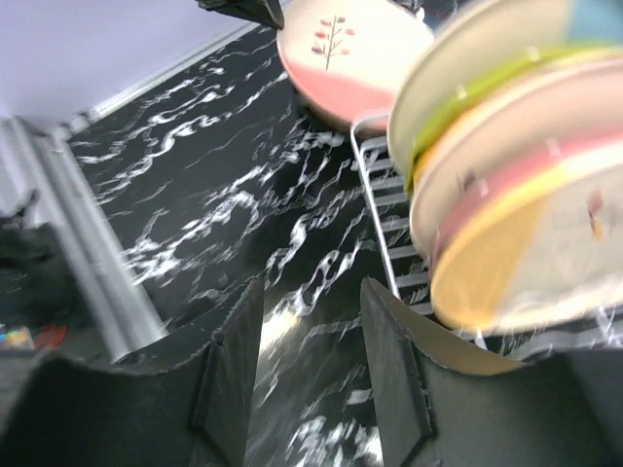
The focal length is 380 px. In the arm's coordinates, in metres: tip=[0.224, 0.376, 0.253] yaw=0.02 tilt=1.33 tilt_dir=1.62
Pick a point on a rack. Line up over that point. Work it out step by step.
Rack: pixel (405, 268)
Where the gripper would land: (343, 368)
Offset right in the picture ≈ 0.067 m
Offset up in the picture ≈ 0.096 m
Picture right, in the arm's axes = (cos(yaw), sin(yaw)) = (cos(0.02), sin(0.02)) = (1.000, 0.020)
Picture up, in the arm's axes = (-sin(yaw), cos(yaw)) = (-0.020, 1.000)
Move = offset right × picture right + offset up × picture up = 0.067 × (1.000, 0.020) + 0.096 × (-0.020, 1.000) = (0.065, 0.097) m
Goal = tip + move = (0.224, 0.376) + (0.065, 0.097) = (0.289, 0.473) m
Length of the move = √(0.065² + 0.097²) = 0.117 m
Lined up before the move (within 0.02 m)? 0.117 ≥ 0.02, so no
